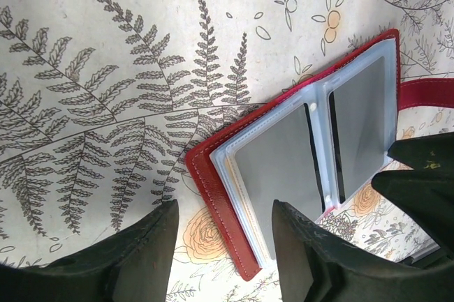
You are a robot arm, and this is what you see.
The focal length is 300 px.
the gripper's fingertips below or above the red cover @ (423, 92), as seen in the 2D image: below
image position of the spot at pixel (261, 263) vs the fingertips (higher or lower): lower
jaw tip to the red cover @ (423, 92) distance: 17 cm
